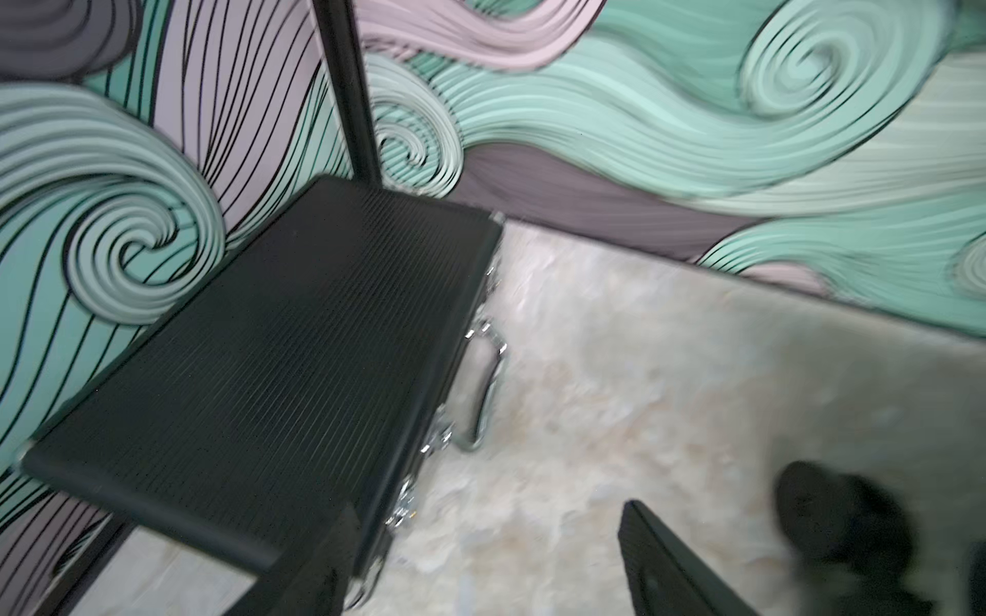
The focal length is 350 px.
[request] Approach-axis distance from fingertips to the suitcase at pixel [265, 420], please. Report lengths in cm.
[reply] 9.1 centimeters
[request] Tell me which way, left or right, the TCP should go for the suitcase at pixel [265, 420].
[reply] left
